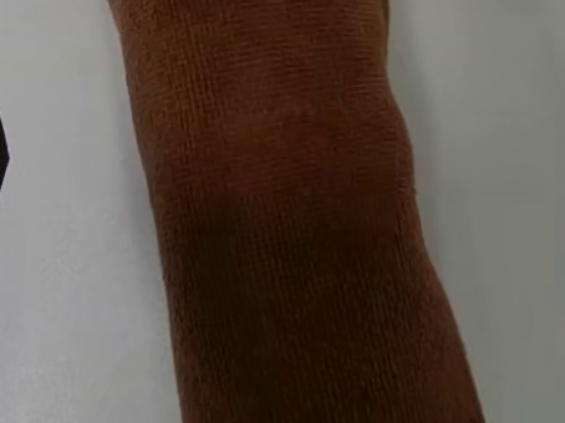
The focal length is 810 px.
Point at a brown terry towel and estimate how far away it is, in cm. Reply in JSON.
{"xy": [332, 422], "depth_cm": 15.2}
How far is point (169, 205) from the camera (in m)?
0.165
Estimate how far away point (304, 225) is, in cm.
15.8
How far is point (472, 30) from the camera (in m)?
0.222
